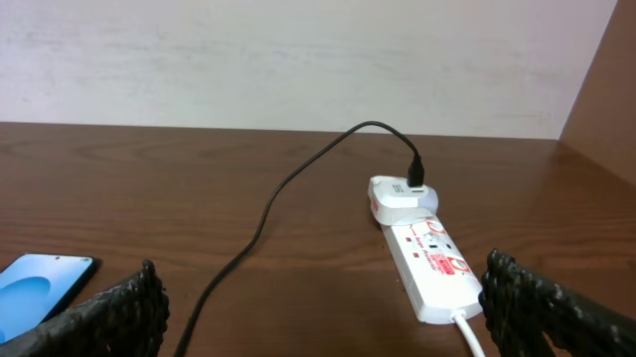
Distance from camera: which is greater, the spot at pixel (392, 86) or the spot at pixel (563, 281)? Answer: The spot at pixel (392, 86), by depth.
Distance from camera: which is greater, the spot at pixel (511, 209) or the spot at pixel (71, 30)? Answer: The spot at pixel (71, 30), by depth.
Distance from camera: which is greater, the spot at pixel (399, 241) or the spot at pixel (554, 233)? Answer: The spot at pixel (554, 233), by depth.
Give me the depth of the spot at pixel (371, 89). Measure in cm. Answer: That's 60 centimetres.
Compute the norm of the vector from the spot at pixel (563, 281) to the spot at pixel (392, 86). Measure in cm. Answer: ~40 centimetres
